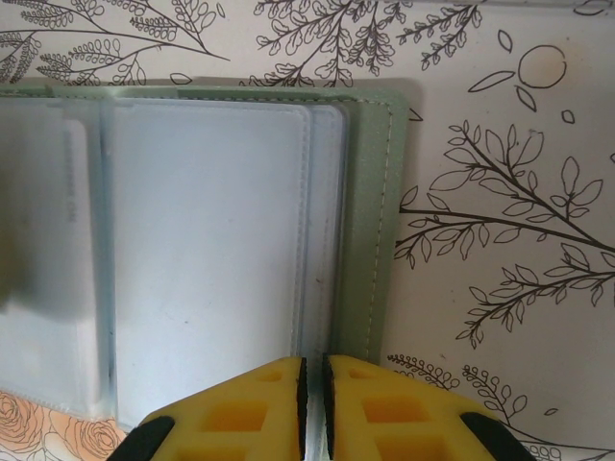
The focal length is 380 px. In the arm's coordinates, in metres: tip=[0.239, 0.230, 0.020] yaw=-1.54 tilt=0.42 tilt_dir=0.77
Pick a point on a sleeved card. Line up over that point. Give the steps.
Sleeved card: at (207, 250)
Spot straight below the gripper: (316, 370)
Gap right in the picture ≈ -0.028 m
Gap up in the picture ≈ 0.030 m
Picture right, in the arm's axes = (cos(yaw), sin(yaw)) = (cos(-1.54), sin(-1.54)) = (0.031, -1.000)
Picture up, in the arm's axes = (-sin(yaw), cos(yaw)) = (1.000, 0.031)
Move = gap right * picture right + gap up * picture up = -0.028 * (0.031, -1.000) + 0.030 * (1.000, 0.031) = (0.029, 0.029) m
New position = tip + move = (0.239, 0.230) + (0.029, 0.029) = (0.268, 0.259) m
Length of the move = sqrt(0.029^2 + 0.029^2) = 0.041 m
Lined up before the move (within 0.02 m)? 0.041 >= 0.02, so no
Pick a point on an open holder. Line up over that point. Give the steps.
Open holder: at (370, 241)
Spot straight below the gripper: (316, 370)
Gap right in the picture ≈ 0.013 m
Gap up in the picture ≈ 0.033 m
Picture right, in the arm's axes = (cos(yaw), sin(yaw)) = (cos(-1.54), sin(-1.54)) = (0.031, -1.000)
Picture up, in the arm's axes = (-sin(yaw), cos(yaw)) = (1.000, 0.031)
Move = gap right * picture right + gap up * picture up = 0.013 * (0.031, -1.000) + 0.033 * (1.000, 0.031) = (0.033, -0.012) m
New position = tip + move = (0.239, 0.230) + (0.033, -0.012) = (0.272, 0.218) m
Length of the move = sqrt(0.033^2 + (-0.012)^2) = 0.035 m
Lined up before the move (within 0.02 m)? 0.035 >= 0.02, so no
